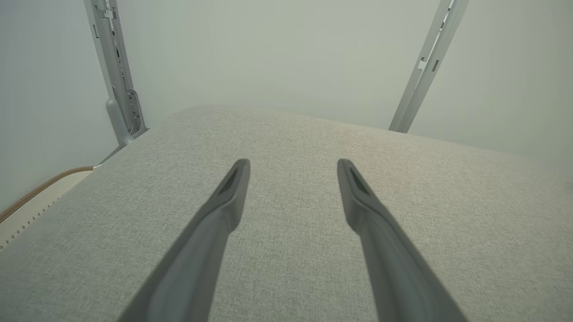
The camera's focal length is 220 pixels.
[request] Which lies at the greater depth: point (x=69, y=129) or point (x=489, y=254)?
[reply] point (x=69, y=129)
[request] Estimate how far from the lens point (x=125, y=226) is.
[reply] ~0.216 m
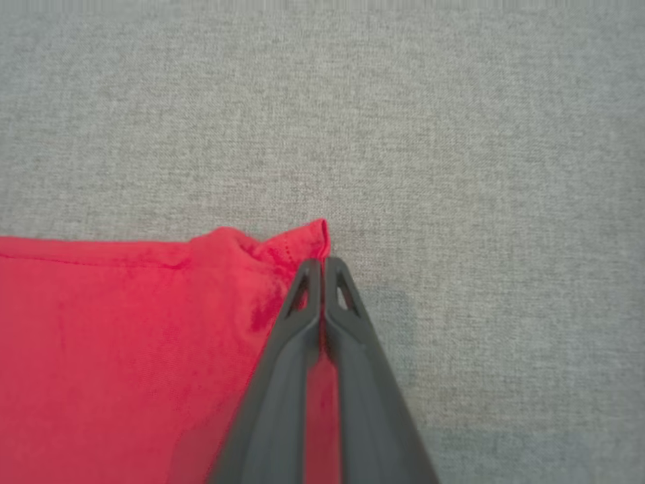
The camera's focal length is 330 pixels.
[request] Which lies at the greater depth: point (x=29, y=247) or point (x=66, y=33)?
[reply] point (x=66, y=33)
[request] Estimate how far from the lens point (x=476, y=386) is.
[reply] ~0.124 m
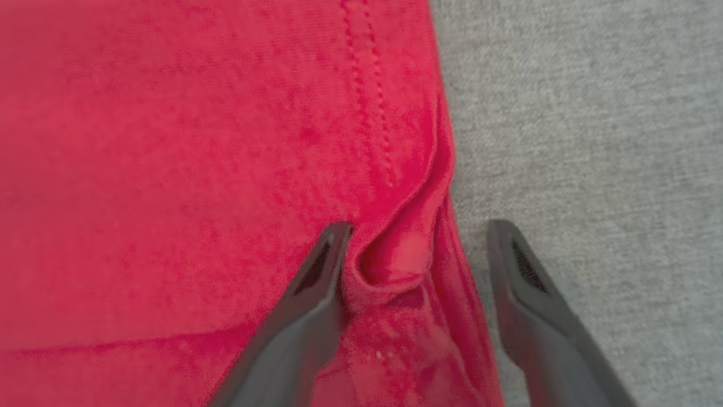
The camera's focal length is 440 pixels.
[request] Which lies at the greater depth: point (x=272, y=94) or point (x=509, y=287)?
[reply] point (x=272, y=94)
[request] Estimate how far from the lens point (x=501, y=277) is.
[reply] ~0.083 m
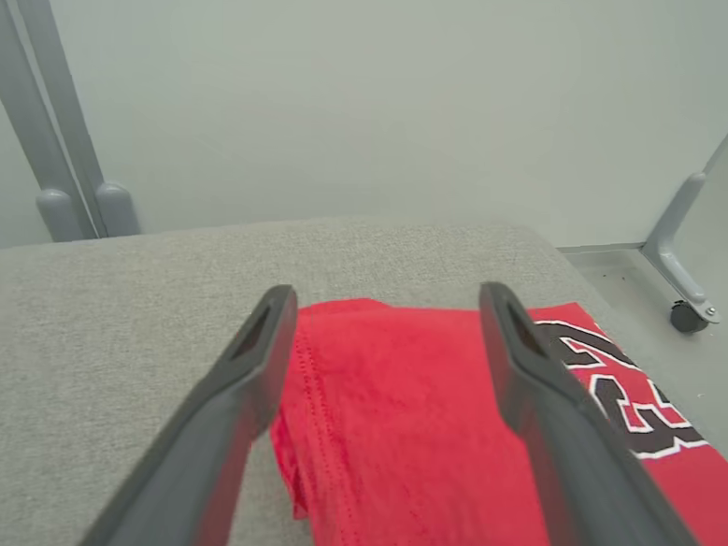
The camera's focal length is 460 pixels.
[request] Which lies at the greater depth: point (x=579, y=139) or point (x=178, y=481)?
[reply] point (x=579, y=139)
[request] Estimate how far from the lens point (x=726, y=350) is.
[reply] ~0.991 m
